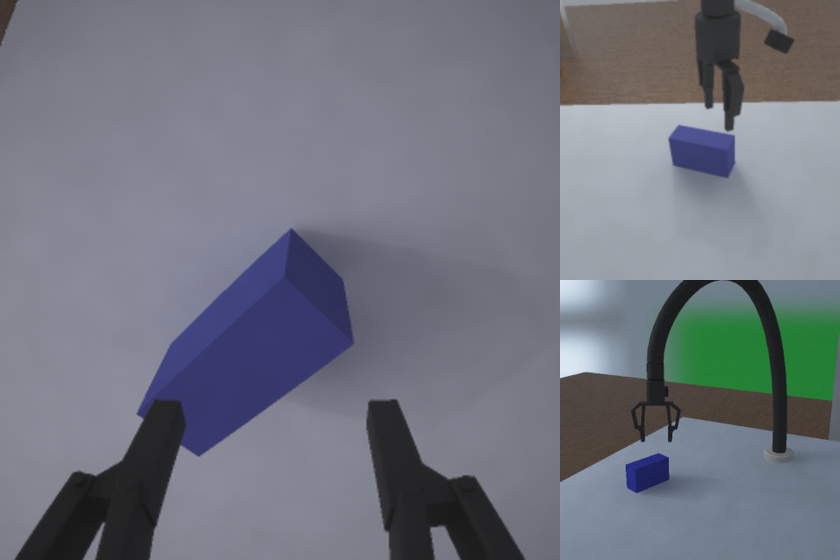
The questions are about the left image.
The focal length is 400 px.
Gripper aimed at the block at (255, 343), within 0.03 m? yep
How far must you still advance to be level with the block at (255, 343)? 4.5 cm in the pointing direction.
